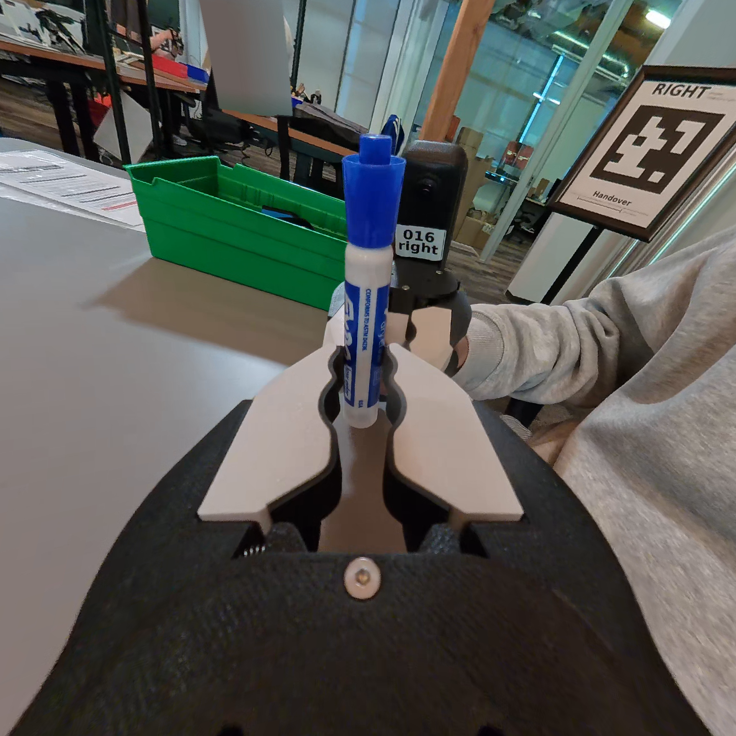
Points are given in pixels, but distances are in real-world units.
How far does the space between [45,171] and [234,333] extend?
1.661ft

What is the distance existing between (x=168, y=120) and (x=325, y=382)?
4.315 m

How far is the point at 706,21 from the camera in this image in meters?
1.889

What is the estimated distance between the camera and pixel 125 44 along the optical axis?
2.846 m

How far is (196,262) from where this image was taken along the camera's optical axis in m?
0.403

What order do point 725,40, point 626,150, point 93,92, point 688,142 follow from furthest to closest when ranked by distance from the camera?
point 93,92
point 725,40
point 626,150
point 688,142

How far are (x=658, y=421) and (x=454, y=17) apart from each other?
6.324 metres

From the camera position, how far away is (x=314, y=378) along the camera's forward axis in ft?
0.337

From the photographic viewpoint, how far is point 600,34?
2.697 metres

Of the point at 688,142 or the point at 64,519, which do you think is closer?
the point at 64,519

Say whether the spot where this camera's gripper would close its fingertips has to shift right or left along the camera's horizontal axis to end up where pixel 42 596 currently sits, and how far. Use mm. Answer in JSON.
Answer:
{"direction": "left", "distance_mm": 154}

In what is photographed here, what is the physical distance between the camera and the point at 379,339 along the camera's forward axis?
0.125 metres

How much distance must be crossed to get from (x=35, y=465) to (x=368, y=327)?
0.744 feet

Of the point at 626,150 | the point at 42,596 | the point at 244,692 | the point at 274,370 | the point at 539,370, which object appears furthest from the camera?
the point at 626,150

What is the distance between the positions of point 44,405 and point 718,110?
3.599 ft

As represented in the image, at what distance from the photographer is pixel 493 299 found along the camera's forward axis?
296.0 cm

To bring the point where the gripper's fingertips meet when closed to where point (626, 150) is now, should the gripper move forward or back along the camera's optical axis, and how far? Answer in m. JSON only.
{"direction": "forward", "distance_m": 0.534}

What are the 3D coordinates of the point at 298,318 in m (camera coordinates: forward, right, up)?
(0.397, -0.090, 0.064)

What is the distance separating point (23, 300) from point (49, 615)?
0.930 ft

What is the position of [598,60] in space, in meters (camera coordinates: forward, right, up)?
(2.773, 2.074, 2.763)

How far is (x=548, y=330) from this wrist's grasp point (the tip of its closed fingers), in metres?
0.287

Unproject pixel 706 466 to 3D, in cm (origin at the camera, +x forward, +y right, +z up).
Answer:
(21.3, 23.3, -6.8)

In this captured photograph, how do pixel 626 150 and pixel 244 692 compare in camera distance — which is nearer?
pixel 244 692

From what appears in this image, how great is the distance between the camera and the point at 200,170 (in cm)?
46.7

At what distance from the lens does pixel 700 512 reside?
21.6 cm

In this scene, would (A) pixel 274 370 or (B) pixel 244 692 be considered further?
(A) pixel 274 370

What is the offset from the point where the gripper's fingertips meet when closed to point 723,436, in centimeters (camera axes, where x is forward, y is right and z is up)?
(6.7, 24.5, -5.6)
